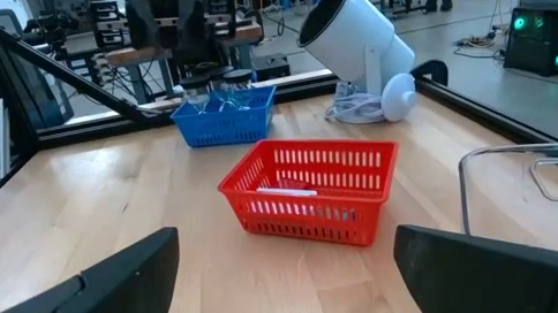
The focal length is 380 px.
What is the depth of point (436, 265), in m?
0.087
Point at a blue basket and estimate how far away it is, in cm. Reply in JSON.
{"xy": [231, 126], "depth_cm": 56.2}
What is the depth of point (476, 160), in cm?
42.5
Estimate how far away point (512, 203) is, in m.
0.351
